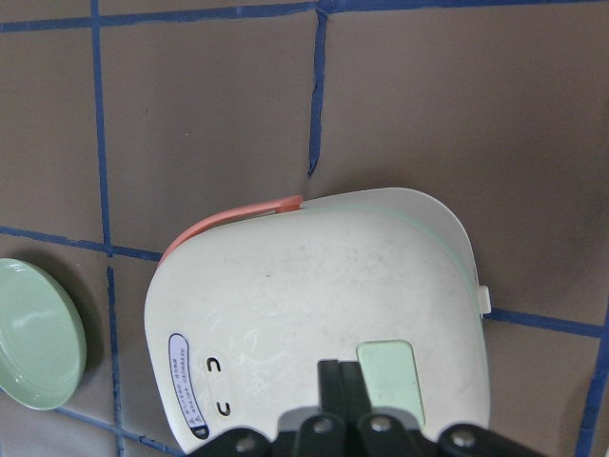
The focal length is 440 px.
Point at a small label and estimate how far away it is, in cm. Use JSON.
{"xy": [178, 345], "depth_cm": 24.0}
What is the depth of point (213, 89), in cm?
41.3
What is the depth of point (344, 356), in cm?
20.5
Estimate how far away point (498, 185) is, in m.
0.341
